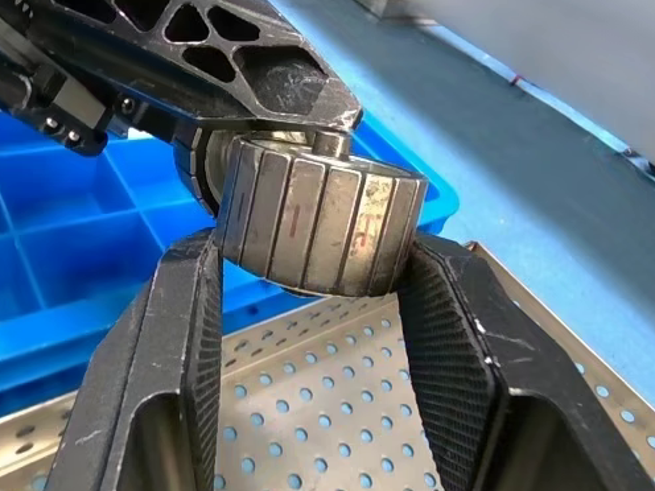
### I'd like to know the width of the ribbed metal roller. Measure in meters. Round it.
Approx. 0.03 meters.

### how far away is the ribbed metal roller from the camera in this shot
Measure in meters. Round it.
Approx. 0.08 meters.

